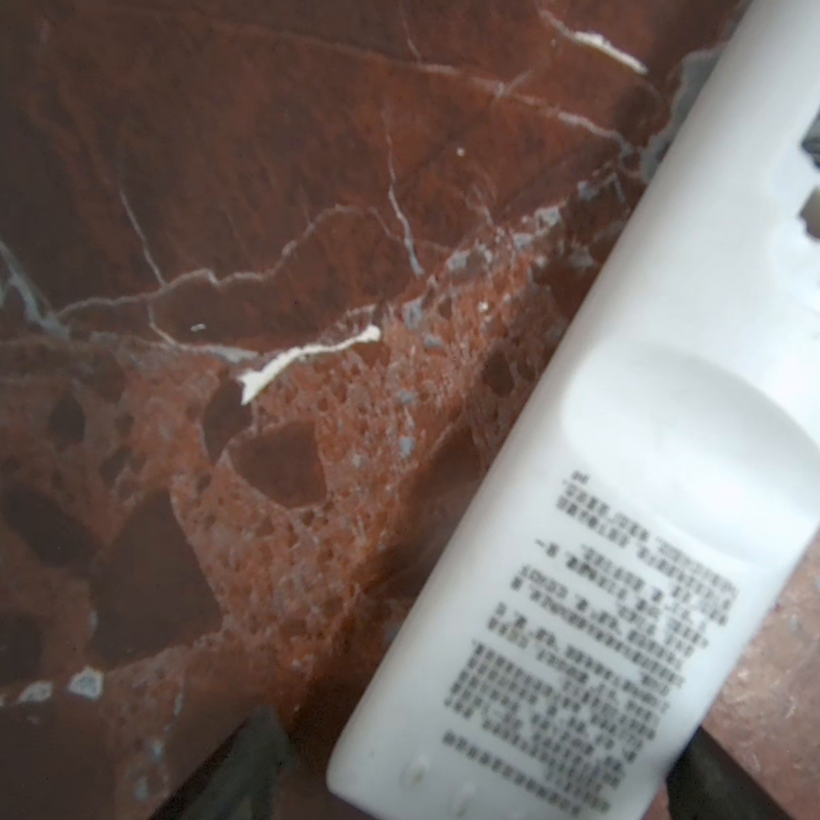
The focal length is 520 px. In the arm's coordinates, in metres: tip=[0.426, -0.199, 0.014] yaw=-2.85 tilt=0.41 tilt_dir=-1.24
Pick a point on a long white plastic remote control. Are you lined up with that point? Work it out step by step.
Long white plastic remote control: at (765, 312)
Spot straight below the gripper: (465, 750)
Offset right in the image ≈ 0.044 m
Offset up in the image ≈ 0.070 m
Image right, in the arm's axes = (cos(yaw), sin(yaw)) = (cos(-2.85), sin(-2.85)) = (-0.958, -0.287)
Image up, in the arm's axes = (-sin(yaw), cos(yaw)) = (0.287, -0.958)
Move = offset right × image right + offset up × image up = 0.044 × (-0.958, -0.287) + 0.070 × (0.287, -0.958) = (-0.022, -0.080) m
New position = tip + move = (0.426, -0.199) + (-0.022, -0.080) = (0.404, -0.279) m
Distance to move = √((-0.022)² + (-0.080)²) = 0.083 m
Lined up (within 0.02 m)? 0.083 ≥ 0.02, so no
